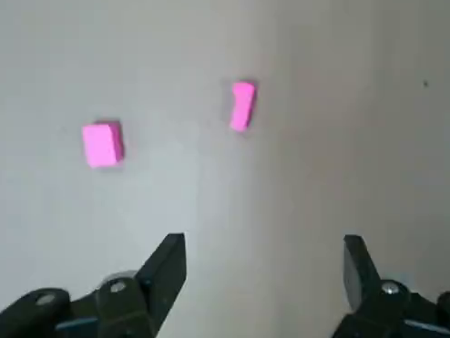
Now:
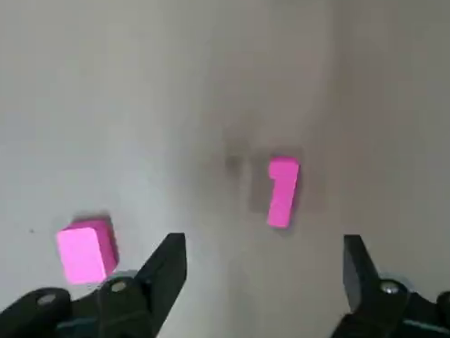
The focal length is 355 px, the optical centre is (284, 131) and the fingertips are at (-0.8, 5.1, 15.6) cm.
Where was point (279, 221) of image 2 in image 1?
[239, 126]
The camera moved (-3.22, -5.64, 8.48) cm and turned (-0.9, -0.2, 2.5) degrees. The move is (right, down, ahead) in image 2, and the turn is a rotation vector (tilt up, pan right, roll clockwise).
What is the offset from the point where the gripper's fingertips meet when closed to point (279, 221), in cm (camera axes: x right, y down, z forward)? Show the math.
Match in image 1: (239, 126)
Lens distortion: small
Corrected for the turn = (239, 126) rotated by (0.9, 0.2, -2.5) degrees = (240, 122)
Shift in y = 122 − 221 = -99 px
Pixels from centre = 122 − 131 = -9 px
Depth = (focal length × move down − pixels from centre × move ahead) ÷ shift = (355 × (-5.64) − (-9) × 8.48) ÷ (-99) = (-2002.2 − (-76.32)) ÷ (-99) = -1925.88 ÷ (-99) = 19.5 cm
Right of the camera = (x − centre x) × depth ÷ focal length = (279 − 284) × 19.5 ÷ 355 = -0.3 cm
Down from the camera = (y − centre y) × depth ÷ focal length = (221 − 131) × 19.5 ÷ 355 = 4.9 cm
From the fingertips = (right, down, depth) − fingertips = (-0.3, 4.9, 19.5) − (-0.8, 5.1, 15.6) = (0.5, -0.2, 3.9) cm
Between the fingers? no
